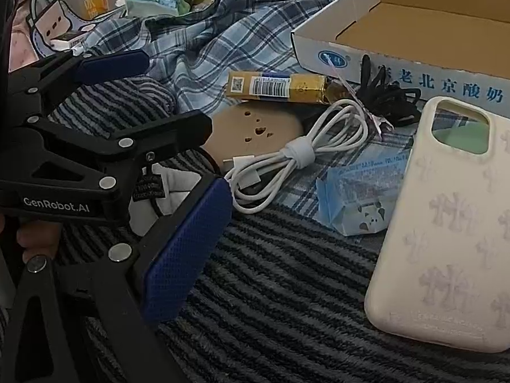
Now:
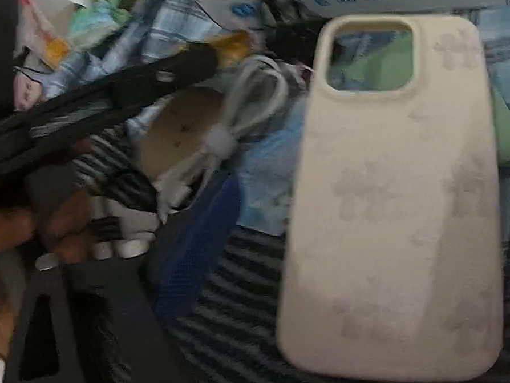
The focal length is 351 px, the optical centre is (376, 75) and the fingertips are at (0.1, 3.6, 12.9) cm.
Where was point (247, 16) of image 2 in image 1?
[334, 67]
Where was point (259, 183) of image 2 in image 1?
[352, 191]
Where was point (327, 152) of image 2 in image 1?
[427, 180]
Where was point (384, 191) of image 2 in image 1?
[462, 213]
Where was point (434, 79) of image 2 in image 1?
[499, 156]
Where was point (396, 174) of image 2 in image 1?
[470, 205]
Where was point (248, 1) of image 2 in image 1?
[341, 55]
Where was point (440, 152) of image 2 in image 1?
[498, 200]
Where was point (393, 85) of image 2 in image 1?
[475, 151]
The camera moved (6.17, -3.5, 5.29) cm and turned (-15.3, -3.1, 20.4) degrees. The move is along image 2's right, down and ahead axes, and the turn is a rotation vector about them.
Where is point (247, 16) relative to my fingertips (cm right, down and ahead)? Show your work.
Same point in image 1: (334, 67)
Lens distortion: too large to triangulate
Estimated depth ~ 26.0 cm
Right of the camera ~ -10.1 cm
Down from the camera ~ -4.6 cm
From the fingertips = (right, down, depth) - fingertips = (-10.1, -4.6, 26.0) - (0.1, 3.6, 12.9) = (-10.2, -8.2, 13.1) cm
Would closing now pinch that exact spot? no
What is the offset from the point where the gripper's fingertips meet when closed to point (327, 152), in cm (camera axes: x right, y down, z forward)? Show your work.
Same point in image 1: (427, 180)
Lens distortion: small
With the camera's turn undone = (427, 180) rotated by (15.3, 3.1, -20.4) degrees = (461, 59)
Parallax in x = 461 - 327 = 134 px
Pixels from centre = 461 - 376 = 85 px
Depth = (focal length * move right - pixels from centre * move ahead) / parallax = (351 * 6.17 - 85 * 5.29) / 134 = (2165.67 - 449.65) / 134 = 1716.02 / 134 = 12.8 cm
Right of the camera = (x - centre x) * depth / focal length = (327 - 376) * 12.8 / 351 = -1.8 cm
Down from the camera = (y - centre y) * depth / focal length = (152 - 75) * 12.8 / 351 = 2.8 cm
From the fingertips = (right, down, depth) - fingertips = (-1.8, 2.8, 12.8) - (0.1, 3.6, 12.9) = (-1.9, -0.8, -0.1) cm
Would closing now pinch that exact spot? yes
